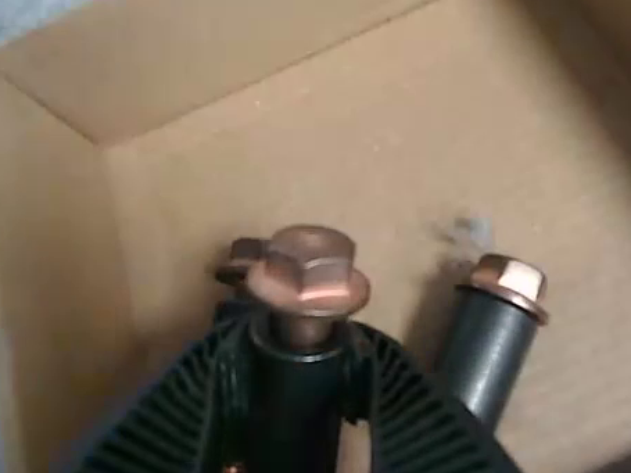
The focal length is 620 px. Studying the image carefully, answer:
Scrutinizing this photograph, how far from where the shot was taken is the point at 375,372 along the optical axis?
111 millimetres

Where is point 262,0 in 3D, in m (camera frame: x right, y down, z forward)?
(-0.013, -0.058, 0.154)

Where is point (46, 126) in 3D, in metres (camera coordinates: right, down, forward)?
(-0.066, -0.027, 0.155)

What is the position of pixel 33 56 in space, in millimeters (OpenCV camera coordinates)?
(-64, -41, 143)

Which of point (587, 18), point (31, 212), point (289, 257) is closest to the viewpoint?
point (289, 257)

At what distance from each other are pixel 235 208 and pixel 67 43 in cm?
5.7

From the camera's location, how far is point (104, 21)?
142 millimetres

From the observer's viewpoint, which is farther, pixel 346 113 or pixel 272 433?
pixel 346 113

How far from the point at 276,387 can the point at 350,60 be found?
0.336 feet

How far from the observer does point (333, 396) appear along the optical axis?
115 millimetres

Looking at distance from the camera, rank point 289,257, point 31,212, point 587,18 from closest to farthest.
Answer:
point 289,257, point 31,212, point 587,18

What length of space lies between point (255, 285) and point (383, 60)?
9.6cm

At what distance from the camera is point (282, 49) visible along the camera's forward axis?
0.562ft

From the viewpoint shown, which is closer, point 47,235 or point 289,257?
point 289,257

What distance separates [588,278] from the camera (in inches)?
5.62

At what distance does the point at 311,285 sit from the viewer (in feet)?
0.33

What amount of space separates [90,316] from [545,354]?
0.332 feet

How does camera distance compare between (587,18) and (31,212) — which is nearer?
(31,212)

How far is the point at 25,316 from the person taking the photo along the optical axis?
0.385 feet

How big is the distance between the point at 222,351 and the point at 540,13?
0.416 feet

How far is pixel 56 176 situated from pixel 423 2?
4.30 inches

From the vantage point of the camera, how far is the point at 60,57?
5.73 inches

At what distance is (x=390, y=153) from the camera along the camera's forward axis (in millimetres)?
165
